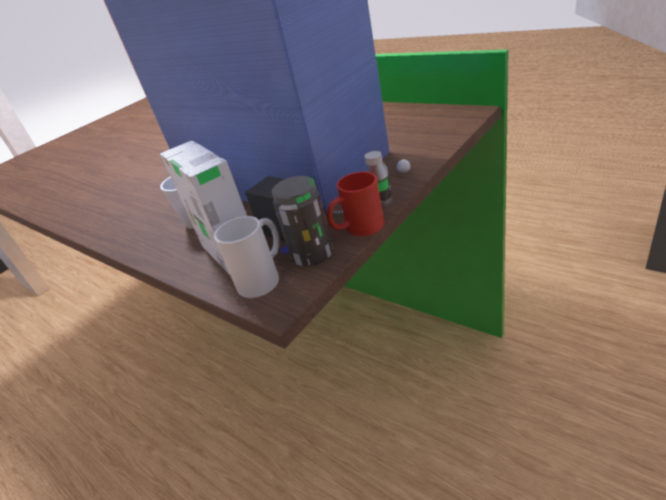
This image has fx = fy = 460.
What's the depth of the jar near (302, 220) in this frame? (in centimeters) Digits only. 69.8
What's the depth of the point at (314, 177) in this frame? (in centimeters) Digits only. 83.8
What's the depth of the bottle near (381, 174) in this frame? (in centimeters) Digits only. 81.5
